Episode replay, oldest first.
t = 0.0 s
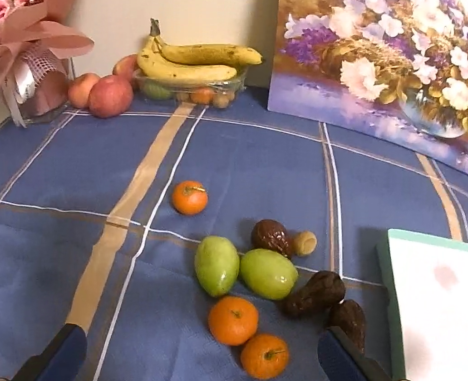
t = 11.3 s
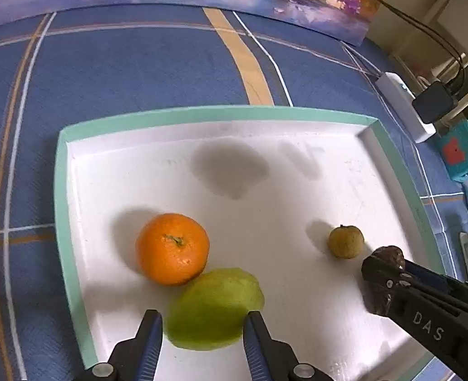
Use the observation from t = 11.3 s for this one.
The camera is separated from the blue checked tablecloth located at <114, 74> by 8.2 inches.
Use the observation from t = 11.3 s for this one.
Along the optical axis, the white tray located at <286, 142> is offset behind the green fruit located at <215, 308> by 4.5 inches.
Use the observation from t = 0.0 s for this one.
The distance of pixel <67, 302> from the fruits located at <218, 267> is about 5.5 inches.
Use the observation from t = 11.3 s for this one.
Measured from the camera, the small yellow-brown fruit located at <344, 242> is 7.2 inches away.
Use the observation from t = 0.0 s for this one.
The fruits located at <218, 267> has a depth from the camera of 8.4 inches.
